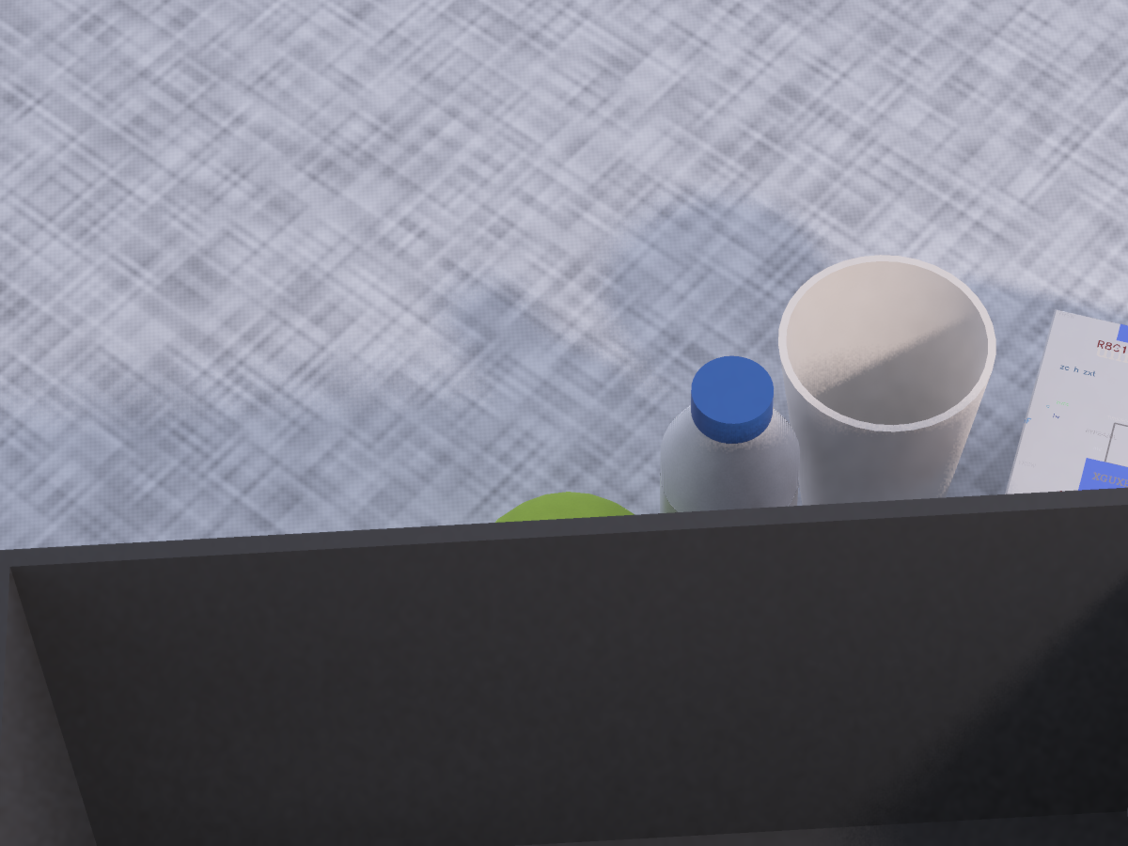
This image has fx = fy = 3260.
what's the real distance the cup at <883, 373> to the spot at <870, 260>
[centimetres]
6 cm
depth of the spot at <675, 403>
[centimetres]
135 cm
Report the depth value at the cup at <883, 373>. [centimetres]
130 cm
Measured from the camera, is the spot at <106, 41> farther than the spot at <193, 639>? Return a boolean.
true
